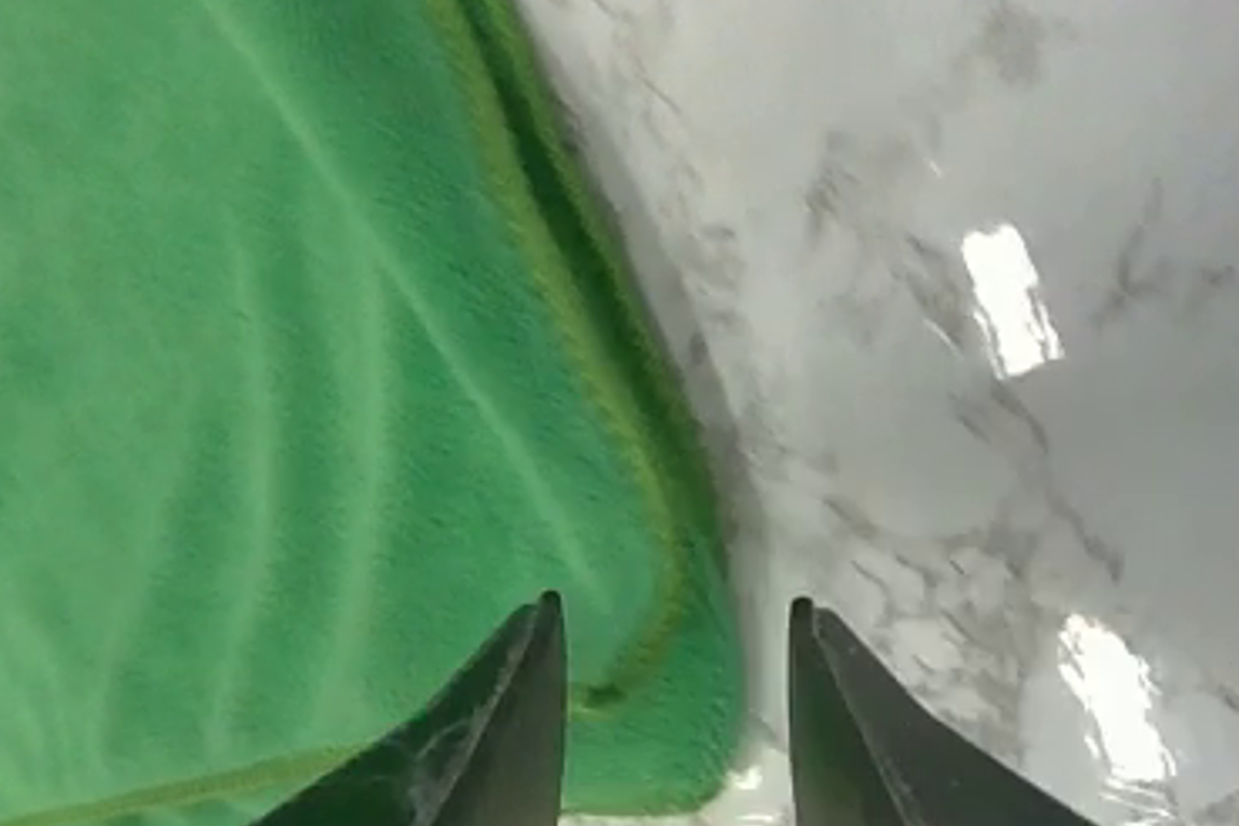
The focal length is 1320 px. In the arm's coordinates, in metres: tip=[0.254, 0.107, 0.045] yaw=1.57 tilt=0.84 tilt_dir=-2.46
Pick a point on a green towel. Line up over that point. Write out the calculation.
Green towel: pixel (95, 142)
Going straight down, the gripper lands at: (818, 559)
Gap right in the image ≈ -0.140 m
Gap up in the image ≈ 0.054 m
Image right, in the arm's axes = (cos(yaw), sin(yaw)) = (cos(1.57), sin(1.57)) = (0.001, 1.000)
Image up, in the arm's axes = (-sin(yaw), cos(yaw)) = (-1.000, 0.001)
Move = gap right × image right + gap up × image up = -0.140 × (0.001, 1.000) + 0.054 × (-1.000, 0.001) = (-0.054, -0.140) m
Goal = tip + move = (0.254, 0.107) + (-0.054, -0.140) = (0.200, -0.033) m
Distance to move = √((-0.054)² + (-0.140)²) = 0.150 m
Lined up before the move (within 0.02 m)? 0.150 ≥ 0.02, so no
